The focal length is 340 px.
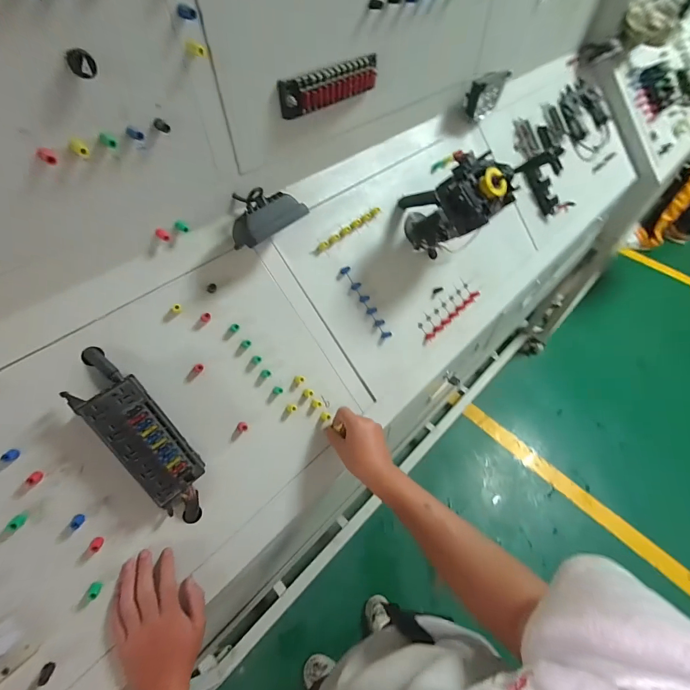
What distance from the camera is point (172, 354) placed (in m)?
0.499

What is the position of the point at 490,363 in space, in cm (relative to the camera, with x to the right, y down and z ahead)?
(71.0, 9.1, 167.5)

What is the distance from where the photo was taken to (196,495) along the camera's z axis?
48.0 centimetres

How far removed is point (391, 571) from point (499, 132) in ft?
4.688

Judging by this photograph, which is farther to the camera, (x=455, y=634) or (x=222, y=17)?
(x=455, y=634)

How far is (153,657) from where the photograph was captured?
16.41 inches

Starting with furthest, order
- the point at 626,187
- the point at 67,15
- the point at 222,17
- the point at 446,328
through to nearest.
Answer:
the point at 626,187 → the point at 446,328 → the point at 222,17 → the point at 67,15

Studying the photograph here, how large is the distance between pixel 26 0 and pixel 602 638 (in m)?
0.696

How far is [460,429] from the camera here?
1.576 m

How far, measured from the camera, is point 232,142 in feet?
1.611

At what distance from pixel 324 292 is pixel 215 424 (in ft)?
0.930

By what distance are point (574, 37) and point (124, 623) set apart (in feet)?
5.564

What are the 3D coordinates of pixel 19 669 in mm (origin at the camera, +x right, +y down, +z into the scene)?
(-372, 371, 392)

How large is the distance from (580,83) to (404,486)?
4.277 ft

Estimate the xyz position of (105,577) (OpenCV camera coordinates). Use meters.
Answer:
(-0.308, 0.299, 0.440)

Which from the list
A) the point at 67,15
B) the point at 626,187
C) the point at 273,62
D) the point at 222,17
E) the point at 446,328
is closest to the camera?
the point at 67,15

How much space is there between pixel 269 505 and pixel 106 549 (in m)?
0.213

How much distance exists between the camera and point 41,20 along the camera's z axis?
312mm

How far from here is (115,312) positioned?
1.564 feet

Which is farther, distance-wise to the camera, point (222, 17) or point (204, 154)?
point (204, 154)

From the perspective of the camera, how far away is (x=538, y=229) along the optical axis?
901 mm

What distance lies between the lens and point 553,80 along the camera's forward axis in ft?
3.223

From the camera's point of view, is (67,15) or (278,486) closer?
(67,15)
